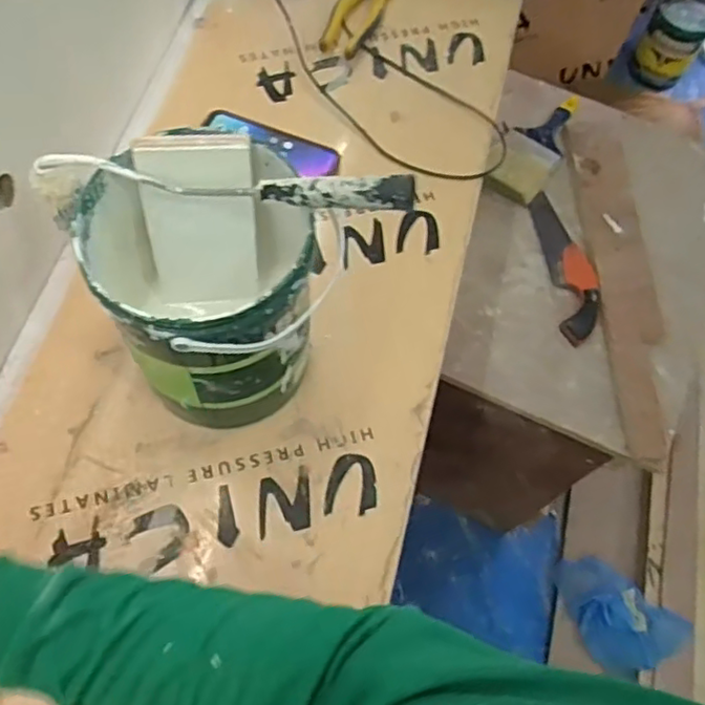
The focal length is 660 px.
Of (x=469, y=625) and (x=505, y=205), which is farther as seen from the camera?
(x=469, y=625)

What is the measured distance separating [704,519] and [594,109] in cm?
88.4

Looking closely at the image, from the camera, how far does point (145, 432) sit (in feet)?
2.070

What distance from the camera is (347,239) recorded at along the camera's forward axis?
2.440ft

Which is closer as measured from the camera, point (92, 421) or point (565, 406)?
point (92, 421)

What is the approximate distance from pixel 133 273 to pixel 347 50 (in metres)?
0.443

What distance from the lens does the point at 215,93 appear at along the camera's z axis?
2.724ft

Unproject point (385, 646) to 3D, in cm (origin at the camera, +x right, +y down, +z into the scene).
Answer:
(1.7, 15.1, 33.6)

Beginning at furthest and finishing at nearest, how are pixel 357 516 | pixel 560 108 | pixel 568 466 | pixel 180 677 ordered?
1. pixel 560 108
2. pixel 568 466
3. pixel 357 516
4. pixel 180 677

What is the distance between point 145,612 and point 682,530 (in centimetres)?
137.7

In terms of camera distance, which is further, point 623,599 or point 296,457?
point 623,599

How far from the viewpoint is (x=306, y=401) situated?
656mm

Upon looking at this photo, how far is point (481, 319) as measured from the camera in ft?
3.290

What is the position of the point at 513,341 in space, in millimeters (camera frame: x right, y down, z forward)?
(239, -16, 990)

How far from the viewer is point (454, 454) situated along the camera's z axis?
1.252 metres

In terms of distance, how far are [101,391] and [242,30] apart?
525mm

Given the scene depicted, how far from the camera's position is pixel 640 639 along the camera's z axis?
130.7cm

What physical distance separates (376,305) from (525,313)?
37.7cm

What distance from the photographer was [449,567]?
56.56 inches

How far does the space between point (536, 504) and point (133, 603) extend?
0.986 m

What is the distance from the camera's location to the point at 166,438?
0.630 m

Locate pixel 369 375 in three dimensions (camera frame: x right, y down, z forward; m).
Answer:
(0.017, 0.023, 0.677)

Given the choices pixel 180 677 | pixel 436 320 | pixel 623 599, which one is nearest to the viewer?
pixel 180 677
